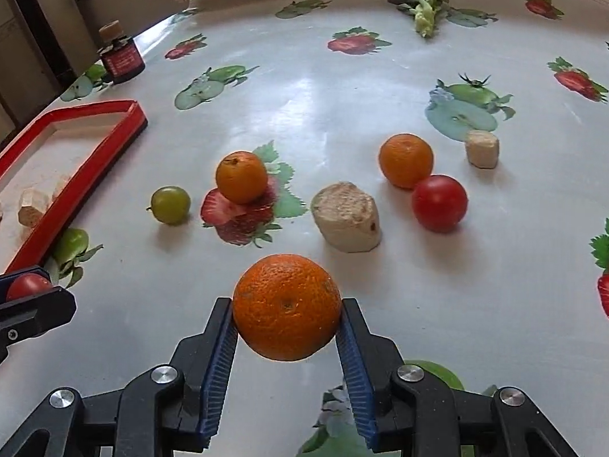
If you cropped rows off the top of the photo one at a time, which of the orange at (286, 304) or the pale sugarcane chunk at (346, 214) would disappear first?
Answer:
The pale sugarcane chunk.
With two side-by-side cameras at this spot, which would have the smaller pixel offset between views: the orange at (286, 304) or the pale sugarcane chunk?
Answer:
The pale sugarcane chunk.
